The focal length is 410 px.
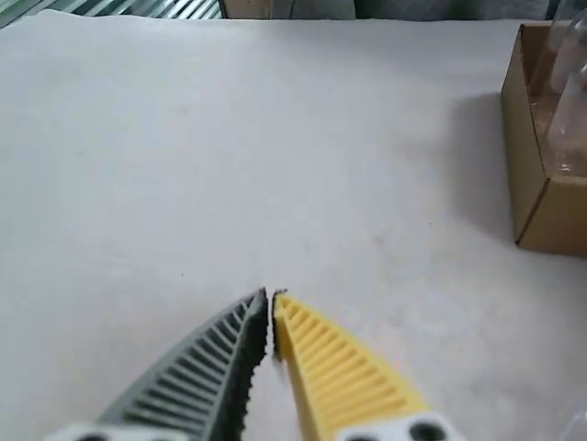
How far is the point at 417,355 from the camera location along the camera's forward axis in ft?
0.747

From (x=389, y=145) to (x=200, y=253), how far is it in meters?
0.170

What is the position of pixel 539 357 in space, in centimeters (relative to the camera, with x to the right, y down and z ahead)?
(12.9, 7.2, 21.8)

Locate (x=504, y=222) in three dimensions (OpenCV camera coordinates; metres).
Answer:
(0.139, 0.002, 0.275)

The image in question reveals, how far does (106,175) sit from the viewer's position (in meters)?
0.353

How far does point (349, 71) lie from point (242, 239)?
0.221 m

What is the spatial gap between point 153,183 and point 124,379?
0.526 ft

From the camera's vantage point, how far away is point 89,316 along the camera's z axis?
0.264 m

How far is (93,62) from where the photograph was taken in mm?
493

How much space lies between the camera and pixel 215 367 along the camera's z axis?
0.318ft

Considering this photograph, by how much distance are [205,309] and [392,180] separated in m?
0.162

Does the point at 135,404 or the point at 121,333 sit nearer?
the point at 135,404

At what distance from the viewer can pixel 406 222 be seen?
28.2 cm

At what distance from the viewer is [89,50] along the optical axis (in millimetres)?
514

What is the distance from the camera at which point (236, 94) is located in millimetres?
407

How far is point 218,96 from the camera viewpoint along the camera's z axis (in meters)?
0.408

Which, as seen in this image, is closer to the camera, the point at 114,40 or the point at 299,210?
the point at 299,210

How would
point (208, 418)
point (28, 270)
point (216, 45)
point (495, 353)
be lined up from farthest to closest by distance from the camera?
point (216, 45) → point (28, 270) → point (495, 353) → point (208, 418)

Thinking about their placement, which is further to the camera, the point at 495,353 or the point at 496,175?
the point at 496,175

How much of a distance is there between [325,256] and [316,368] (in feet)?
0.571

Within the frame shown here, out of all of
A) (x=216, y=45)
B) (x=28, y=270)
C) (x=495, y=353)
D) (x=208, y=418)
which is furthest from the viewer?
(x=216, y=45)

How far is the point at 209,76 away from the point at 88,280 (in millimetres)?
250

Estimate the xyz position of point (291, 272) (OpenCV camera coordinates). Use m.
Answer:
(-0.001, 0.034, 0.268)
